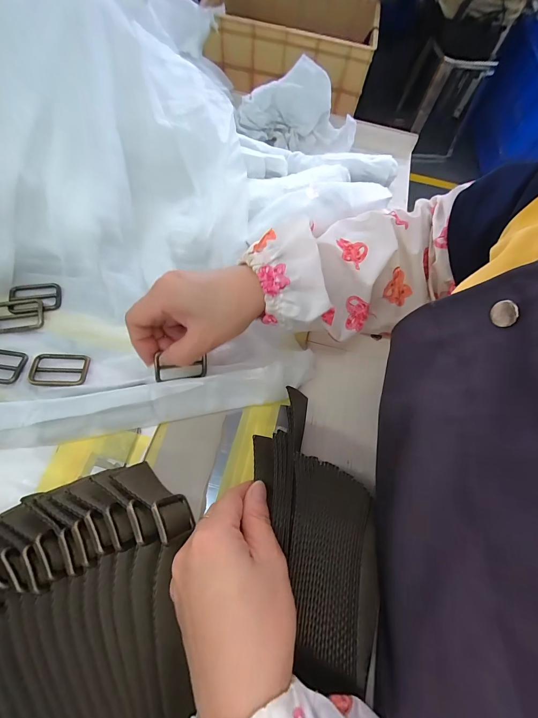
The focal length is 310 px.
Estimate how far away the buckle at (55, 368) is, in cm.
27.1
